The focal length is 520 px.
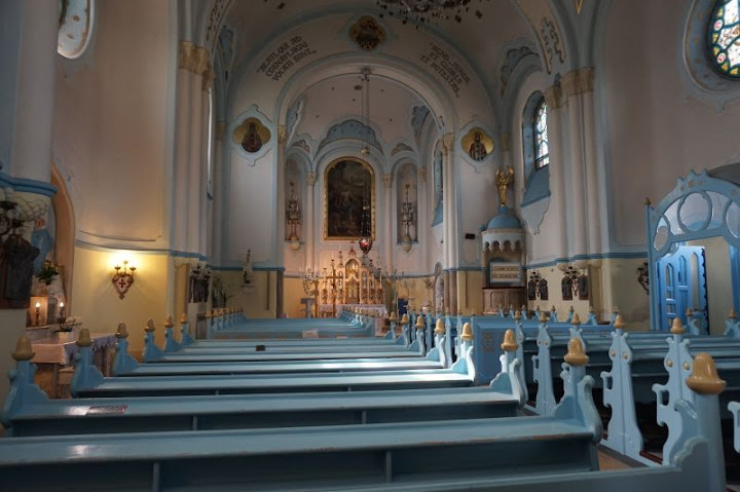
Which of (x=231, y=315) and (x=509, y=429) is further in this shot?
(x=231, y=315)

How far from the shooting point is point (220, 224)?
15430mm

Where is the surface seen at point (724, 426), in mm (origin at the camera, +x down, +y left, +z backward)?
(1524, -2983, -4344)

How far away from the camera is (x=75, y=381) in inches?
140

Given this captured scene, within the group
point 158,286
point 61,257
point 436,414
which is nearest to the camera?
point 436,414

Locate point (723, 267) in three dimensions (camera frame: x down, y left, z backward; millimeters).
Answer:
(399, -6527, -9531)

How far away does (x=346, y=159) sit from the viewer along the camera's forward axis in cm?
2333

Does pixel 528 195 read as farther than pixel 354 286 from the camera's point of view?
No

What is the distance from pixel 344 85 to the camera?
1997cm

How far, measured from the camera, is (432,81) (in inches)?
662

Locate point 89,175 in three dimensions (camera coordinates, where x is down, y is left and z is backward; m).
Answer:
(-1.20, 4.75, -8.75)

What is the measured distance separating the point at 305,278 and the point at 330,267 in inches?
57.2

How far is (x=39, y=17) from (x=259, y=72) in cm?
1165

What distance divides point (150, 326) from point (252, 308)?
10.6 m

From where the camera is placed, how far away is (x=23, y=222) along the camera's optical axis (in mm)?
4555

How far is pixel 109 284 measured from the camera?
30.2ft

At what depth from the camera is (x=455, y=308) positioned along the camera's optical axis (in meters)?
16.5

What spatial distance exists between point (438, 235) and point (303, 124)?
7.35 m

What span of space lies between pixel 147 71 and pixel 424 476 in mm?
10030

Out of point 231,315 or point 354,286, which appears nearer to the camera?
point 231,315

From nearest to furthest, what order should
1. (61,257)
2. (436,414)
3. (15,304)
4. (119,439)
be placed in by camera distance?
(119,439), (436,414), (15,304), (61,257)

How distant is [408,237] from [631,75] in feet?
41.5

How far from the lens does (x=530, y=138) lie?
1577 centimetres
